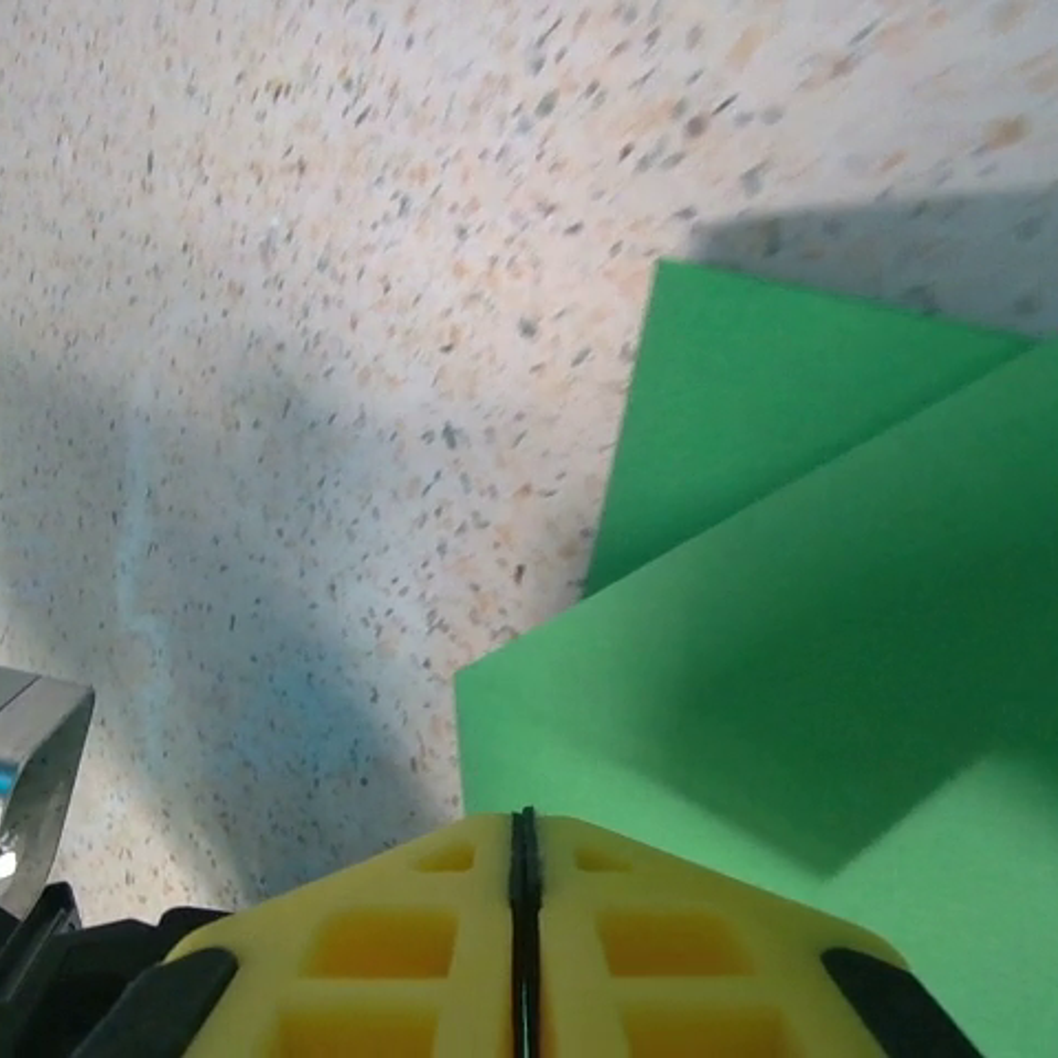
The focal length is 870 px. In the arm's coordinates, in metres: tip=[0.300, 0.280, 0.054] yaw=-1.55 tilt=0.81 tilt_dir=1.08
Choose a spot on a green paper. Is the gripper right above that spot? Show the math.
Green paper: at (909, 699)
Spot straight below the gripper: (695, 769)
Error right in the picture ≈ 0.028 m
Error up in the picture ≈ 0.014 m
Picture right, in the arm's axes = (cos(yaw), sin(yaw)) = (cos(-1.55), sin(-1.55)) = (0.021, -1.000)
Picture up, in the arm's axes = (-sin(yaw), cos(yaw)) = (1.000, 0.021)
Move = error right · picture right + error up · picture up = 0.028 · (0.021, -1.000) + 0.014 · (1.000, 0.021) = (0.015, -0.028) m
New position = tip + move = (0.300, 0.280) + (0.015, -0.028) = (0.315, 0.252) m
Distance to move = √(0.015² + (-0.028)²) = 0.032 m
Lined up (within 0.02 m)? 0.032 ≥ 0.02, so no
